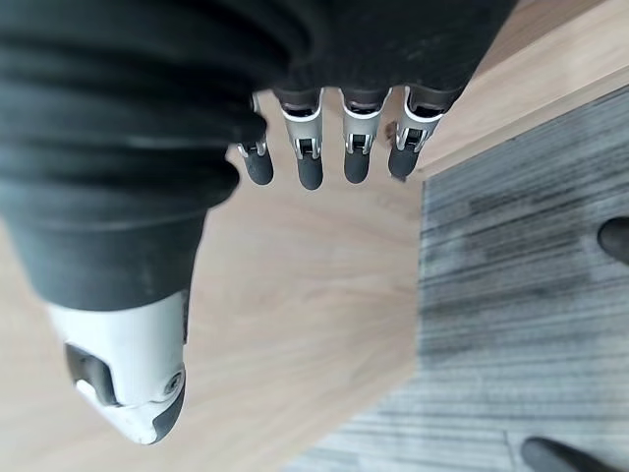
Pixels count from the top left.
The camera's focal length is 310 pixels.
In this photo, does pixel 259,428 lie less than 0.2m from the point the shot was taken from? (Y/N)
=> N.
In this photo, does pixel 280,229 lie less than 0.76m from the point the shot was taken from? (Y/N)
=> Y.
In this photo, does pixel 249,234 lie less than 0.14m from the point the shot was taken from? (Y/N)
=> N.
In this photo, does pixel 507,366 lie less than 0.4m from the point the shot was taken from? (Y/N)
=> N.
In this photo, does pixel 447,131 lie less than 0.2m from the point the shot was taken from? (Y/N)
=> N.
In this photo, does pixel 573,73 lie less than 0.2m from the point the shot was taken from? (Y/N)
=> N.
